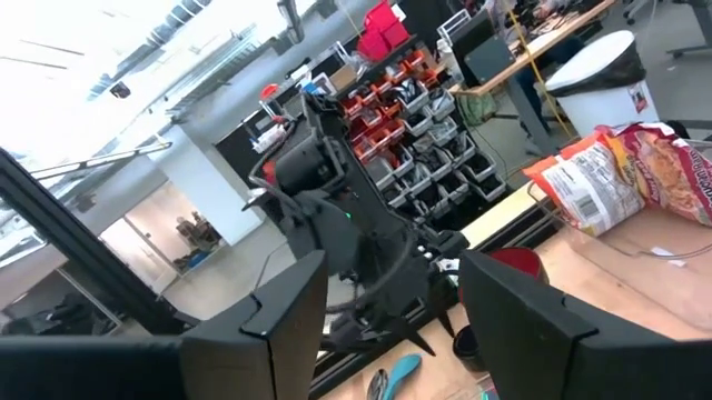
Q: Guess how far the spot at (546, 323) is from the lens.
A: ~2.5 inches
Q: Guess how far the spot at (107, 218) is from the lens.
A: ~185.6 inches
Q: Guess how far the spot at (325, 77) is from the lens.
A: ~83.1 inches
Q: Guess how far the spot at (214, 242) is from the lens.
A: ~198.8 inches
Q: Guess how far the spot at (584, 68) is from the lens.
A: ~69.4 inches
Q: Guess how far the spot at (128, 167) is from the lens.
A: ~184.6 inches
